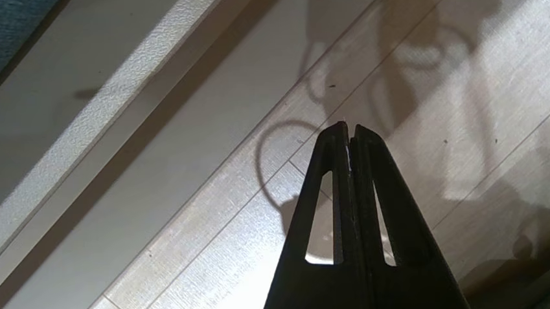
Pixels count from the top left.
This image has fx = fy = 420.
Tell me if pixel (121,280) is beyond 900 millimetres from the camera.
No.
What distance is pixel (530,295) from the camera at? I need it in millimeters. Leave out the unit.
356
Guess how far pixel (229,134) is from the lens. I need it in millimeters. Leave out the unit.
464
